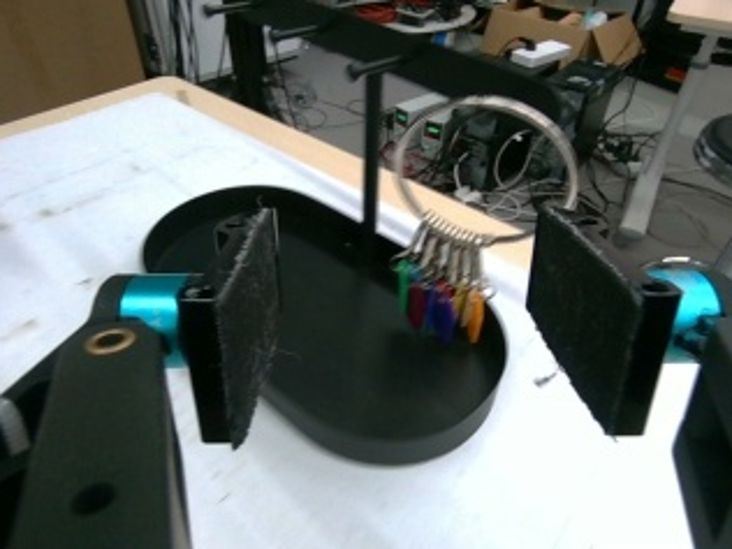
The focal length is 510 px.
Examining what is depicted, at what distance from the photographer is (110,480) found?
1.94 inches

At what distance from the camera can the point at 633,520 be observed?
0.877ft

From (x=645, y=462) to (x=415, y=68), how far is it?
0.259 m

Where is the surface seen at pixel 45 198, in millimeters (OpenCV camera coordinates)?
(-310, -74, 483)

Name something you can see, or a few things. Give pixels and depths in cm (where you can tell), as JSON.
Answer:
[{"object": "ring", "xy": [485, 158]}, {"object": "post", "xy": [374, 170], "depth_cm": 34.8}]

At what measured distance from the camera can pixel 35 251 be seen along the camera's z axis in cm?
42.4

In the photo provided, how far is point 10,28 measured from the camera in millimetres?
1543

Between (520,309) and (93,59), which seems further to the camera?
(93,59)

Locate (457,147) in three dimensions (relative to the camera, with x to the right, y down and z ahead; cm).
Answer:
(30.9, -43.1, 170.0)

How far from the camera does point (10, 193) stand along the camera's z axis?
0.488m

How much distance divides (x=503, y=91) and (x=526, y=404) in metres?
0.192

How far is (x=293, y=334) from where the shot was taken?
358 mm

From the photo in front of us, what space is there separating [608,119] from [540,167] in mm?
677

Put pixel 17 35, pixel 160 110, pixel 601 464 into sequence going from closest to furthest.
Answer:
pixel 601 464
pixel 160 110
pixel 17 35

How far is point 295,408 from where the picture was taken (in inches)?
11.14

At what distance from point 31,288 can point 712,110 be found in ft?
6.163

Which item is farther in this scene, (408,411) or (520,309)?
(520,309)

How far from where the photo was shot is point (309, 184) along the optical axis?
51.1 cm
